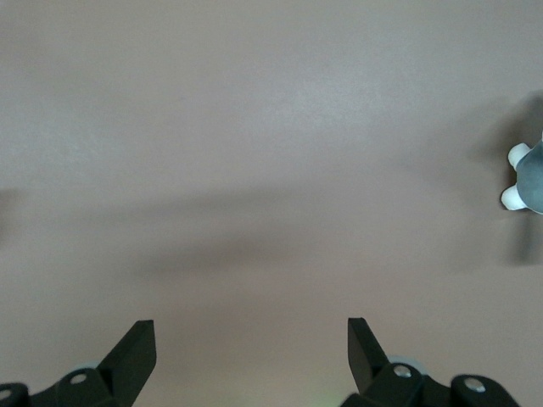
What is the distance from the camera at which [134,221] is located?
58.9cm

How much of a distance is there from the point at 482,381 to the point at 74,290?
0.690 m

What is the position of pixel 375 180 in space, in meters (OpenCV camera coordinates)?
(0.175, -0.042, 0.563)

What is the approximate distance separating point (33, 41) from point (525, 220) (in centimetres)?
88.9

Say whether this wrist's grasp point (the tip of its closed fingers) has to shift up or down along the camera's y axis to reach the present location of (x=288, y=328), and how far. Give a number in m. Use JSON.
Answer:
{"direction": "down", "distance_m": 0.174}

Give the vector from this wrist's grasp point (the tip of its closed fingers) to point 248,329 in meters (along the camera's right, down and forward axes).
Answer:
(-0.037, 0.177, 0.457)

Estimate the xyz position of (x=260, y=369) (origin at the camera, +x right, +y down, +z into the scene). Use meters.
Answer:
(-0.025, 0.321, 0.636)

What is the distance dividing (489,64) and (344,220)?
13.44 inches

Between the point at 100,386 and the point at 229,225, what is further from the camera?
the point at 229,225

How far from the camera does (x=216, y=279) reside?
604 millimetres

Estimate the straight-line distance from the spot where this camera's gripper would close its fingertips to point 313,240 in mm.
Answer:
430

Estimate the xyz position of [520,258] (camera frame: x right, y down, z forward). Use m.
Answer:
(0.442, 0.096, 0.581)

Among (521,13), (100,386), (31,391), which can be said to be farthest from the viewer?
(31,391)

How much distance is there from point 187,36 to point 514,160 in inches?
22.62

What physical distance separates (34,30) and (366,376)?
0.689 metres

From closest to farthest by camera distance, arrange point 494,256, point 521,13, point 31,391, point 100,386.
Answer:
point 100,386, point 521,13, point 494,256, point 31,391

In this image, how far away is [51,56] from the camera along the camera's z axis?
0.540 m

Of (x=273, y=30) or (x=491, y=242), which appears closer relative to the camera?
(x=273, y=30)

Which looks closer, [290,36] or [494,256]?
[290,36]

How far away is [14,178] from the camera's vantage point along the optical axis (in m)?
0.579

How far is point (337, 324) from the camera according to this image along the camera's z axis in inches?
24.19

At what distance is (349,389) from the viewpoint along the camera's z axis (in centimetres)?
64.0

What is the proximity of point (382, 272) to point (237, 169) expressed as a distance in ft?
1.044

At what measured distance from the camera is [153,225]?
0.589 metres

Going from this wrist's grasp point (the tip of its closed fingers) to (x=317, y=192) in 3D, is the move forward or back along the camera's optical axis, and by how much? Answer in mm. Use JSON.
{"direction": "forward", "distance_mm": 406}

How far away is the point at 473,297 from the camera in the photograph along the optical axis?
59.7 centimetres

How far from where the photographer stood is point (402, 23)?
1.694 feet
